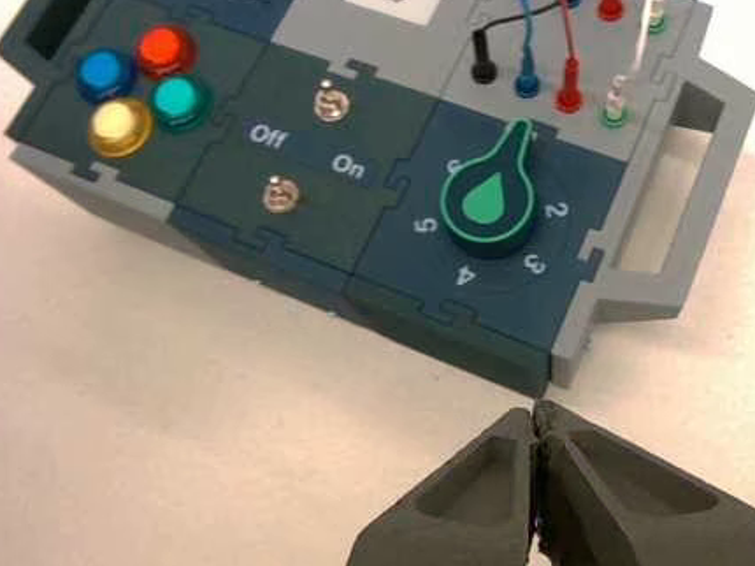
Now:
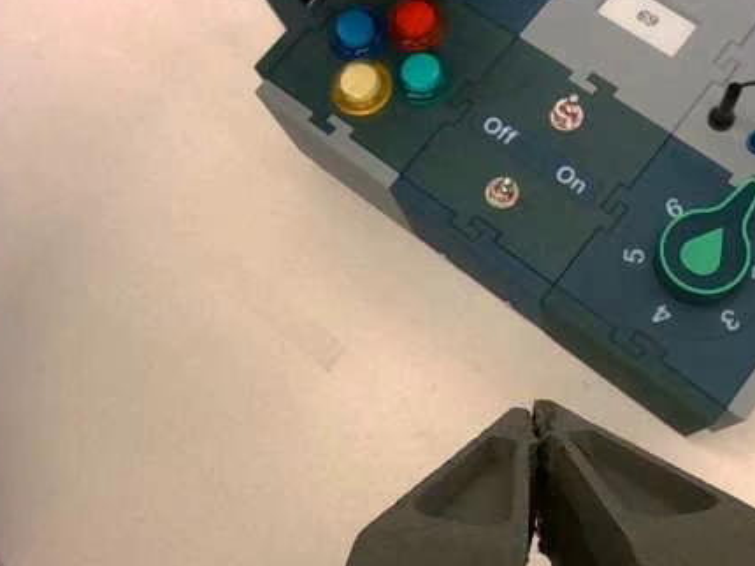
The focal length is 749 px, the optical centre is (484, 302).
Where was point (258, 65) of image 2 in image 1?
[9, 130]
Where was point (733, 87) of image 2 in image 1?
[478, 34]
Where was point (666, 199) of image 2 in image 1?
[446, 162]
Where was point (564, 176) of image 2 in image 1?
[341, 165]
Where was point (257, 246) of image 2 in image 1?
[69, 323]
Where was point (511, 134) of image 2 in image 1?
[281, 137]
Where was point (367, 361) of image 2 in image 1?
[207, 411]
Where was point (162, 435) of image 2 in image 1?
[1, 547]
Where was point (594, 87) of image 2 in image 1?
[354, 72]
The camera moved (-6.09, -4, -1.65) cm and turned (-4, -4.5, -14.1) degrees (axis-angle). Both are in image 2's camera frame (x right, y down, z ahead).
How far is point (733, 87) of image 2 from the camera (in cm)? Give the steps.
Match in image 1: (478, 34)
Lens distortion: small
Corrected for the turn = (478, 34) rotated by (4, 4.5, 14.1) degrees = (611, -14)
Shift in x = 611 - 733 = -122 px
Pixels from centre = 611 - 484 = 127 px
Depth = (focal length × move right - pixels from centre × move ahead) / shift = (749 × (-6.09) - 127 × (-1.65)) / (-122) = (-4561.41 - (-209.55)) / (-122) = -4351.86 / (-122) = 35.7 cm
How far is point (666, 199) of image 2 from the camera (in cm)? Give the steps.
Match in image 1: (446, 162)
Lens distortion: small
Corrected for the turn = (446, 162) rotated by (4, 4.5, 14.1) degrees = (546, 110)
Shift in x = 546 - 666 = -120 px
Pixels from centre = 546 - 484 = 62 px
Depth = (focal length × move right - pixels from centre × move ahead) / shift = (749 × (-6.09) - 62 × (-1.65)) / (-120) = (-4561.41 - (-102.3)) / (-120) = -4459.11 / (-120) = 37.2 cm
